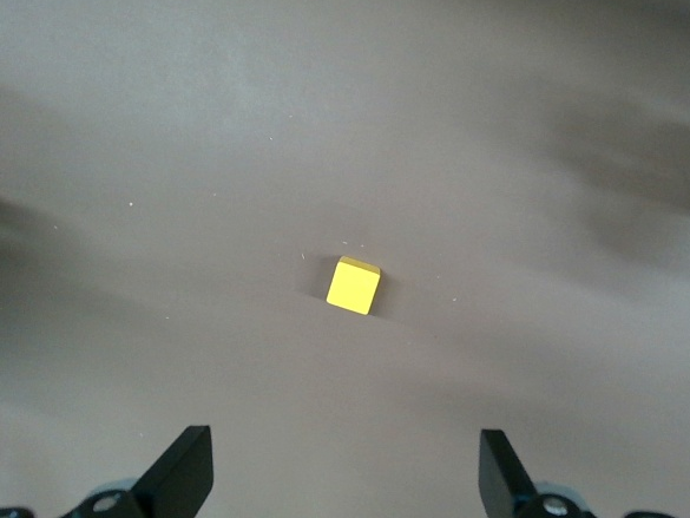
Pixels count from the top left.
how far ahead of the gripper tips is the yellow block near <353, 286> along its axis
Report lengths in centimetres.
Answer: About 35.2 centimeters along the axis.
How far is the yellow block near <353, 286> displaced vertically from the end effector's aim, in the end effector frame? Report lengths in centimetres.
Answer: 0.6 centimeters up.
